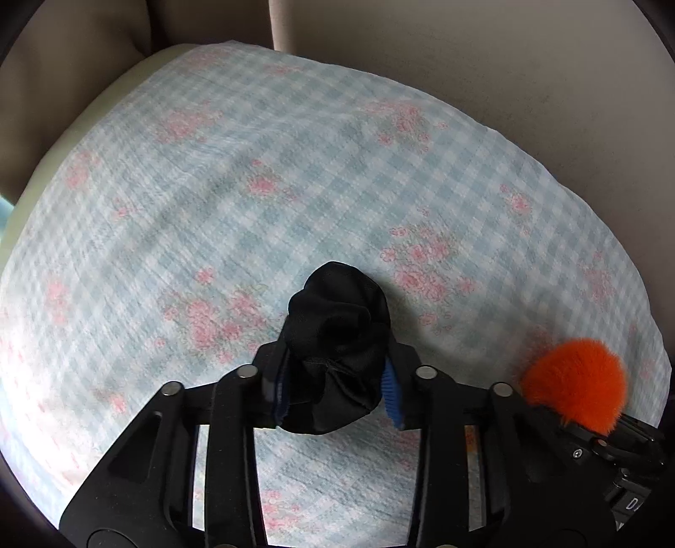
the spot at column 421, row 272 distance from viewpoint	12 centimeters.
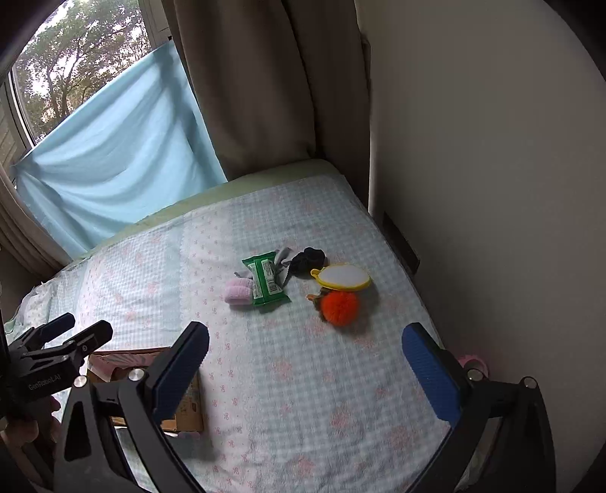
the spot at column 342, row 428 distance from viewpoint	32 centimeters.
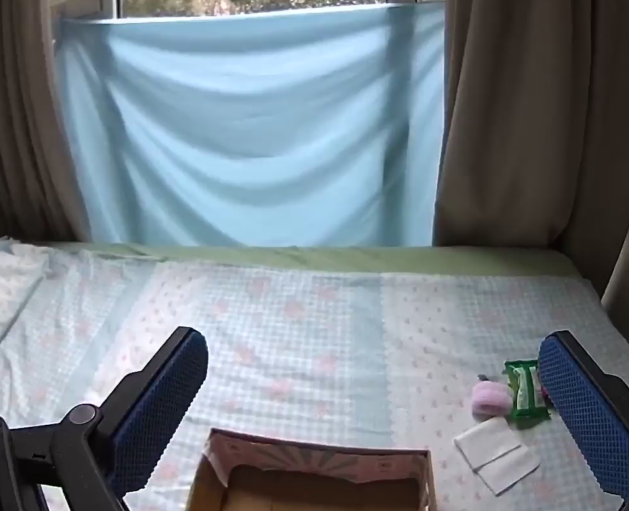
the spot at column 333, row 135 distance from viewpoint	108 centimeters.
